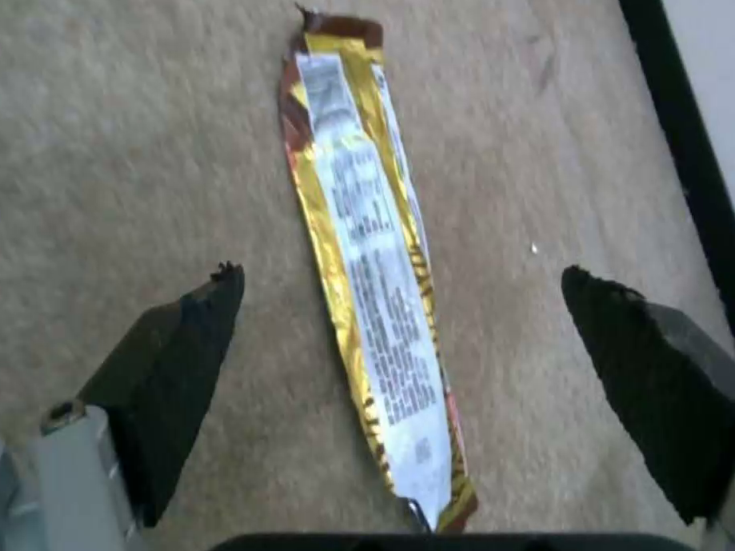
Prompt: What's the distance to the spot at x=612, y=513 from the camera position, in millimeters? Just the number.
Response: 275

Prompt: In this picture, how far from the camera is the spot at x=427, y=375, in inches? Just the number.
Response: 7

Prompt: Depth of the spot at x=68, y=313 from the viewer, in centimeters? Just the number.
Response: 12

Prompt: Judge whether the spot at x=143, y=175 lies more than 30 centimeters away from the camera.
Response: No.

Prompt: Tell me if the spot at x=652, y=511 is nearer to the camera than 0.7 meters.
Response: Yes.

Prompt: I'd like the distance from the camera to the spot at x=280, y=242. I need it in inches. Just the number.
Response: 6

